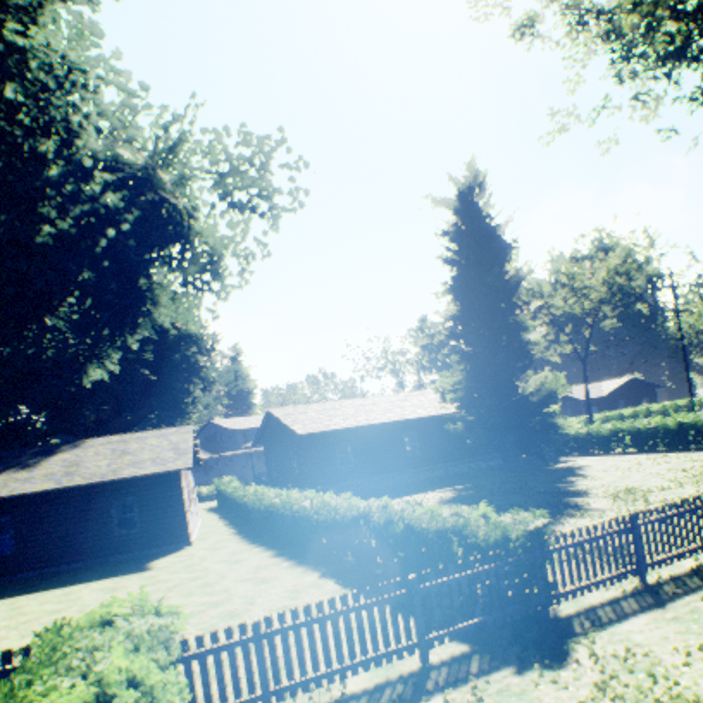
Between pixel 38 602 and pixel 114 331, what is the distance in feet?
33.8

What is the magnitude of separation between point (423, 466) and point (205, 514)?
16.1m

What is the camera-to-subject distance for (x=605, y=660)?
7.22 m

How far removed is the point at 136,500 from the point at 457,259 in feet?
83.9

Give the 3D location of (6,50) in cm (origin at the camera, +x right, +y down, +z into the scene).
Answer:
(-769, -656, 1355)

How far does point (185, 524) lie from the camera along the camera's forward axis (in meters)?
24.6

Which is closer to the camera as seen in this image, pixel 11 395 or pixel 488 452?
pixel 11 395

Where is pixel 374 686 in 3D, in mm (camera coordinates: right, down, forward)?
(341, 4961, 7542)

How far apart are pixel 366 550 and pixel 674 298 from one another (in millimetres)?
32992

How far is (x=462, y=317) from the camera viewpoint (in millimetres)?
37277

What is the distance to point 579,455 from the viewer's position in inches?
1553

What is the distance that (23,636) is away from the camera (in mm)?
13373

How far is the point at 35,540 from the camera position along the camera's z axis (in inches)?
913

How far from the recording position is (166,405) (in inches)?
1973

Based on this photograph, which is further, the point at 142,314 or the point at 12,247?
the point at 142,314

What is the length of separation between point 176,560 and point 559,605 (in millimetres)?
16464

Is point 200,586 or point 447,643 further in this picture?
point 200,586

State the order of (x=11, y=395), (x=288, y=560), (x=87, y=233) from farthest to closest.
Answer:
1. (x=87, y=233)
2. (x=11, y=395)
3. (x=288, y=560)

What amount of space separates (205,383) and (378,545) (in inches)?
1410

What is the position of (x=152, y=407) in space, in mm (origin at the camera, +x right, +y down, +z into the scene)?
(-16916, 5024, 47141)

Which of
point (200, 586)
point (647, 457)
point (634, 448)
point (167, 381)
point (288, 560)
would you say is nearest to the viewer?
point (200, 586)

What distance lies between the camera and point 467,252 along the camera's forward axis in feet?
121

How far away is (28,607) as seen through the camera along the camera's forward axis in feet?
55.0
